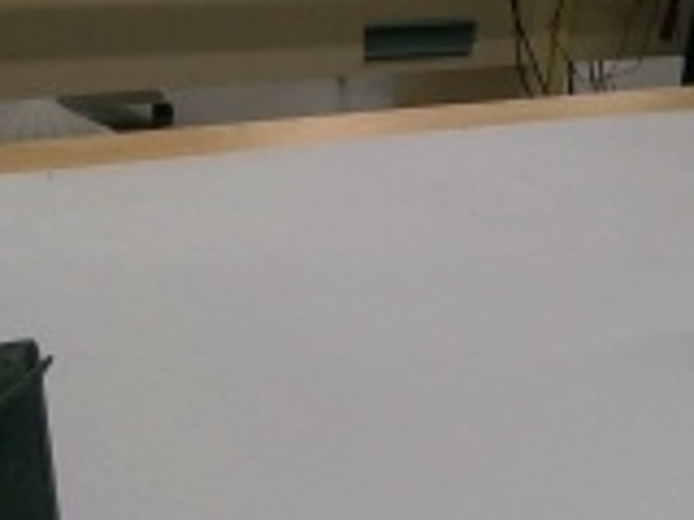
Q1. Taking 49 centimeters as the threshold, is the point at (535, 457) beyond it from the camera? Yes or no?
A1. No.

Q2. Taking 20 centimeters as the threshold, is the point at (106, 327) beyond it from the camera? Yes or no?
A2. Yes.

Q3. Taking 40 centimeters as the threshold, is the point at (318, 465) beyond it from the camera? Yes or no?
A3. No.

